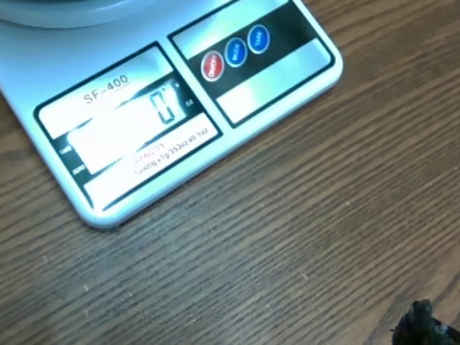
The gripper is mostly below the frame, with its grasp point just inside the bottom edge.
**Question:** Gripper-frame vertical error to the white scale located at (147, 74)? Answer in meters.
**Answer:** 0.020 meters up.

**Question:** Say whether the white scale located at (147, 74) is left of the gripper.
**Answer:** yes

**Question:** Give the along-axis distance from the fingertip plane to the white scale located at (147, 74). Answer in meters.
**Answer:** Approx. 0.139 meters.

